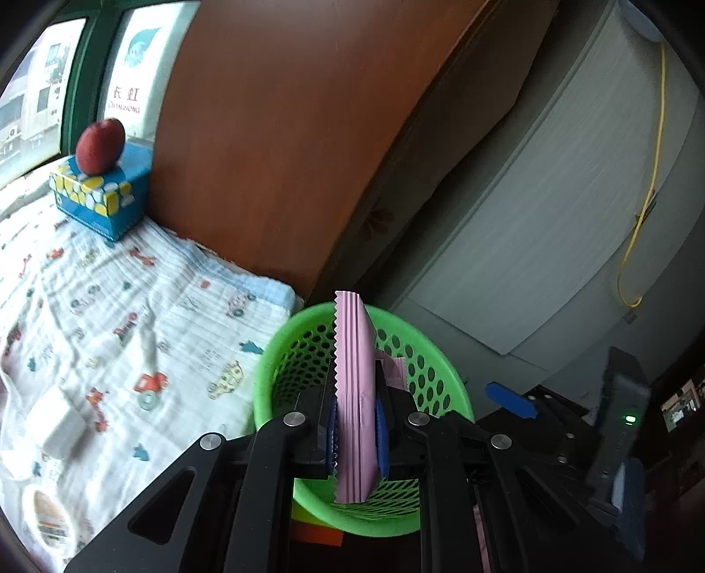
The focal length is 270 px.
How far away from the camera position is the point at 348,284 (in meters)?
0.77

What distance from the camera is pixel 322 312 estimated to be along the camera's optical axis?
310 millimetres

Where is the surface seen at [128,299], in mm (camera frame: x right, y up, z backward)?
(-274, 1, -249)

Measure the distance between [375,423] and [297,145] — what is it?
268 mm

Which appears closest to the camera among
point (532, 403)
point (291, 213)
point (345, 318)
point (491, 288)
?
point (345, 318)

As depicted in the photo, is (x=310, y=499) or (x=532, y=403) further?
(x=532, y=403)

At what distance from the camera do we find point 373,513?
8.45 inches

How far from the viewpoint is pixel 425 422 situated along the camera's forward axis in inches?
2.93

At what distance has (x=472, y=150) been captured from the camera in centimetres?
52.5

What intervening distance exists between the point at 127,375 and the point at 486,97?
2.388ft

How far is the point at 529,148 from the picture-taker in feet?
1.18

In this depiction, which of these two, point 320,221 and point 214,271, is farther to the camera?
point 214,271

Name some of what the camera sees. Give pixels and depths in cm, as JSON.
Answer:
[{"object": "pink wrapper", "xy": [357, 397], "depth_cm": 9.6}]

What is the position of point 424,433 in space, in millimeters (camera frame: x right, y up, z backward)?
(21, -39, -70)

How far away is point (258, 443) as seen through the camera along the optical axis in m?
0.07

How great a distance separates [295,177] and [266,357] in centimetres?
19.1

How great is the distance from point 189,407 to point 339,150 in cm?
29.6

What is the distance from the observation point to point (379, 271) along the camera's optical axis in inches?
33.87
